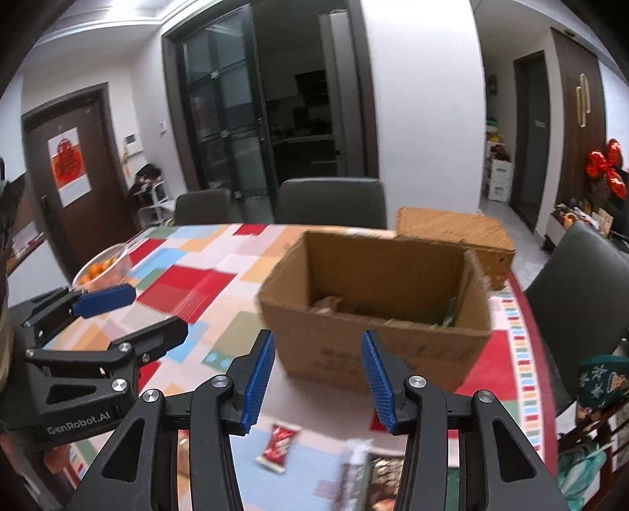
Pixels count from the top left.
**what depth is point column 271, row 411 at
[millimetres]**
275

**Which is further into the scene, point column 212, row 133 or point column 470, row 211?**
point column 212, row 133

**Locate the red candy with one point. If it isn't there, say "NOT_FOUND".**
column 277, row 442

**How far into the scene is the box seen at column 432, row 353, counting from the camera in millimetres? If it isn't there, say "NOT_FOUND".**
193

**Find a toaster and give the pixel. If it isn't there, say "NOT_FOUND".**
NOT_FOUND

